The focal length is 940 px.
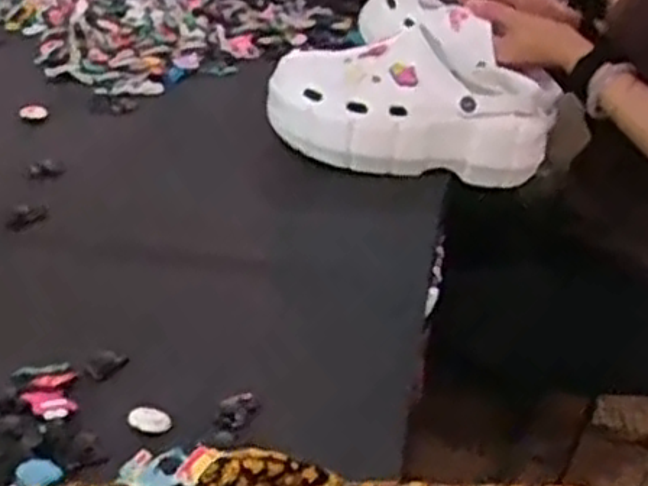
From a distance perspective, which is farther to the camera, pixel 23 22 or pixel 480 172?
pixel 23 22

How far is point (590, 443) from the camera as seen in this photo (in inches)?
60.46

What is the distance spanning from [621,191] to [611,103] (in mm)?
98

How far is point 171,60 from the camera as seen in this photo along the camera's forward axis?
117.8 centimetres

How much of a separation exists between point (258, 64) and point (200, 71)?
8.1 cm

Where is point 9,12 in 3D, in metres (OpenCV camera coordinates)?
(-0.435, -0.319, 1.318)

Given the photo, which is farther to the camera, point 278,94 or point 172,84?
point 172,84

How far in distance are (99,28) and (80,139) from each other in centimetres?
30.3

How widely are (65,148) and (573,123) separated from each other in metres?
0.666

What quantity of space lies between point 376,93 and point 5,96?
0.419 metres

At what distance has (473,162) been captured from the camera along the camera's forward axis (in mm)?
917

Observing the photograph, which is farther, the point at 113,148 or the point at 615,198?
the point at 615,198

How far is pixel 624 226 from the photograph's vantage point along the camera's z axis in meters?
1.038

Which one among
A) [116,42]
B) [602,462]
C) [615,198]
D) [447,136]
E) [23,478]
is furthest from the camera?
[602,462]

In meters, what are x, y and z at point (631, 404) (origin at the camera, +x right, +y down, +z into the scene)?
(0.366, 0.192, 1.114)

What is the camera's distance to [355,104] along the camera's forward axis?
34.78 inches

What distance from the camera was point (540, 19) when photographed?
109.2cm

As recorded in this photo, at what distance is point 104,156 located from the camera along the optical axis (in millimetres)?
902

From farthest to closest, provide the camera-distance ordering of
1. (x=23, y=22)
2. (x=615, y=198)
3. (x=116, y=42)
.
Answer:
1. (x=23, y=22)
2. (x=116, y=42)
3. (x=615, y=198)

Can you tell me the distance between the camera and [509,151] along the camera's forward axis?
0.905 metres

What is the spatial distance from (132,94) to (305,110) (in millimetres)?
278

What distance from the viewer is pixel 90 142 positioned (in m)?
0.929

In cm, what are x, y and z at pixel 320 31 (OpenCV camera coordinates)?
(-0.5, -30.8, 137.0)
